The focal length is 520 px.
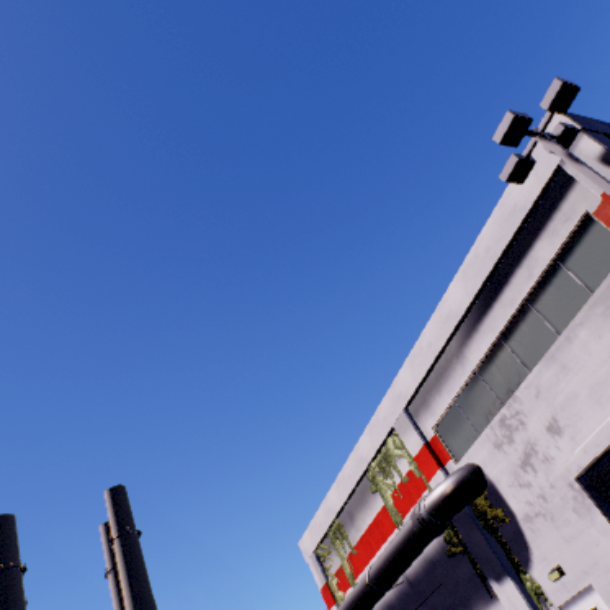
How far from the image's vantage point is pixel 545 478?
13.7 meters

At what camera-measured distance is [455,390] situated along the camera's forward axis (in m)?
16.5

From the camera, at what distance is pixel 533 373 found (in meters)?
13.8

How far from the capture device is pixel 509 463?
48.4 ft

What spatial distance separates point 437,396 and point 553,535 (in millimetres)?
5433

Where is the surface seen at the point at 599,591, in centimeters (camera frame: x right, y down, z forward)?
(757, 732, 1247)

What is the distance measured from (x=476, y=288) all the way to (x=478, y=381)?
3.00m

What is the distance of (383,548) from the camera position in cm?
2071

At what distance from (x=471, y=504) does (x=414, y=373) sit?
4587mm

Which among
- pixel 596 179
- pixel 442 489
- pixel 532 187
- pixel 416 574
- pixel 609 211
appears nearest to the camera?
pixel 596 179

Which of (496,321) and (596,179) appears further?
(496,321)

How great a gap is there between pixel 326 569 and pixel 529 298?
17.6 meters

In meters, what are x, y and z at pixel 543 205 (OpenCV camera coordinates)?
(6.43, -2.66, 13.13)

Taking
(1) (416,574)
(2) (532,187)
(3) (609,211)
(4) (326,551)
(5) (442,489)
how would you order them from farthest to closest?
(4) (326,551)
(1) (416,574)
(5) (442,489)
(2) (532,187)
(3) (609,211)

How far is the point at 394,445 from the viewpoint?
64.0 feet

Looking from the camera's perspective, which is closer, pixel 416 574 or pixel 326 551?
pixel 416 574

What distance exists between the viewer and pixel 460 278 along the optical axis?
15660 millimetres

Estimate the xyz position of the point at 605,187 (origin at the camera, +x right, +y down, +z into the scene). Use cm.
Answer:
(612, -238, 977)

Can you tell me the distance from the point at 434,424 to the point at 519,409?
12.5 feet

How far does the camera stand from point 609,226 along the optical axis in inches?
456

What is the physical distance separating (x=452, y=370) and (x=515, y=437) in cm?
301

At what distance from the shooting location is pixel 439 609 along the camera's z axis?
18.0m

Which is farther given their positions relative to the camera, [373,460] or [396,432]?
[373,460]
